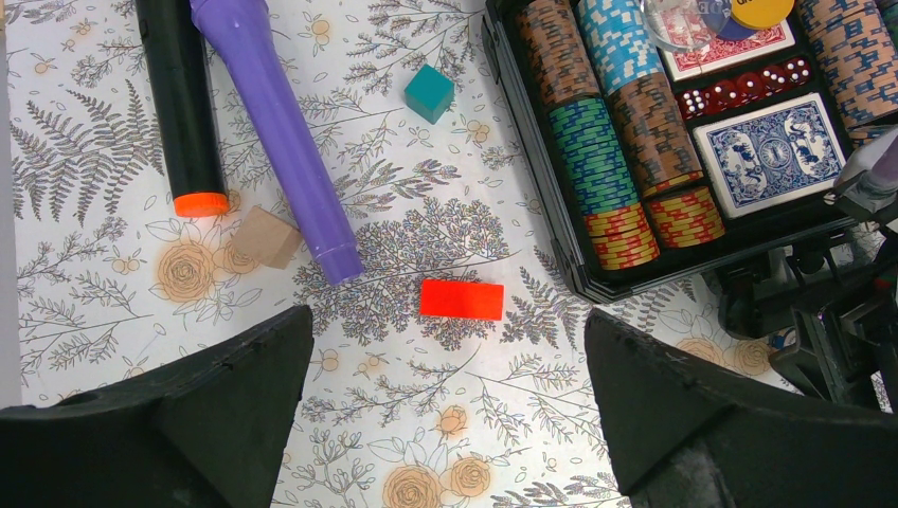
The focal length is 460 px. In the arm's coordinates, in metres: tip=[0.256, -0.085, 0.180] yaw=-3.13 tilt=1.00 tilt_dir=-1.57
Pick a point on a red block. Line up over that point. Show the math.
Red block: at (469, 301)
Going straight down, the gripper lands at: (443, 315)
Gap right in the image ≈ 0.018 m
Gap up in the image ≈ 0.010 m
Image right, in the arm's axes = (cos(yaw), sin(yaw)) = (cos(-3.13), sin(-3.13)) = (-1.000, -0.012)
Image up, in the arm's axes = (-sin(yaw), cos(yaw)) = (0.012, -1.000)
Move = gap right × image right + gap up × image up = 0.018 × (-1.000, -0.012) + 0.010 × (0.012, -1.000) = (-0.018, -0.010) m
Goal = tip + move = (0.256, -0.085) + (-0.018, -0.010) = (0.238, -0.095) m
Distance to move = √((-0.018)² + (-0.010)²) = 0.021 m
Lined up to begin with (within 0.02 m)? 0.021 ≥ 0.02, so no
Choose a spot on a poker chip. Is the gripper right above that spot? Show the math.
Poker chip: at (546, 23)
Going straight down, the gripper lands at: (443, 315)
Gap right in the image ≈ 0.067 m
Gap up in the image ≈ 0.188 m
Image right, in the arm's axes = (cos(yaw), sin(yaw)) = (cos(-3.13), sin(-3.13)) = (-1.000, -0.012)
Image up, in the arm's axes = (-sin(yaw), cos(yaw)) = (0.012, -1.000)
Move = gap right × image right + gap up × image up = 0.067 × (-1.000, -0.012) + 0.188 × (0.012, -1.000) = (-0.065, -0.189) m
Goal = tip + move = (0.256, -0.085) + (-0.065, -0.189) = (0.191, -0.274) m
Distance to move = √((-0.065)² + (-0.189)²) = 0.200 m
Lined up (within 0.02 m)? 0.200 ≥ 0.02, so no
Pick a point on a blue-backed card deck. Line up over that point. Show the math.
Blue-backed card deck: at (771, 152)
Going straight down, the gripper lands at: (443, 315)
Gap right in the image ≈ 0.222 m
Gap up in the image ≈ 0.108 m
Image right, in the arm's axes = (cos(yaw), sin(yaw)) = (cos(-3.13), sin(-3.13)) = (-1.000, -0.012)
Image up, in the arm's axes = (-sin(yaw), cos(yaw)) = (0.012, -1.000)
Move = gap right × image right + gap up × image up = 0.222 × (-1.000, -0.012) + 0.108 × (0.012, -1.000) = (-0.221, -0.111) m
Goal = tip + move = (0.256, -0.085) + (-0.221, -0.111) = (0.035, -0.196) m
Distance to move = √((-0.221)² + (-0.111)²) = 0.247 m
Lined up to begin with (within 0.02 m)? 0.247 ≥ 0.02, so no
